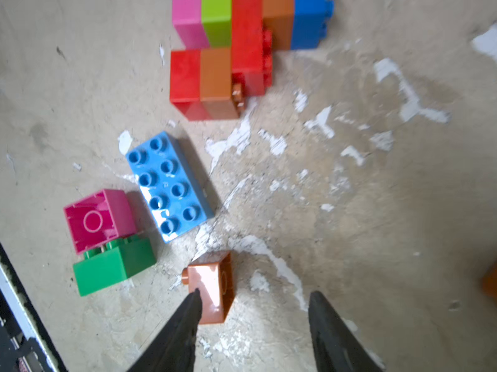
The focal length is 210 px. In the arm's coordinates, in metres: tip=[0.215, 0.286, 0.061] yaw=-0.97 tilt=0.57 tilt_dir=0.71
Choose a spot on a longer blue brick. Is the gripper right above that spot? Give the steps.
Longer blue brick: pixel (170, 188)
Where the gripper would land: (259, 270)
Error right in the picture ≈ -0.059 m
Error up in the picture ≈ 0.052 m
Picture right, in the arm's axes = (cos(yaw), sin(yaw)) = (cos(-0.97), sin(-0.97)) = (0.565, -0.825)
Picture up, in the arm's axes = (-sin(yaw), cos(yaw)) = (0.825, 0.565)
Move = error right * picture right + error up * picture up = -0.059 * (0.565, -0.825) + 0.052 * (0.825, 0.565) = (0.010, 0.078) m
New position = tip + move = (0.215, 0.286) + (0.010, 0.078) = (0.225, 0.364) m
Length of the move = sqrt(0.010^2 + 0.078^2) = 0.079 m
Lined up (within 0.02 m)? 0.079 >= 0.02, so no
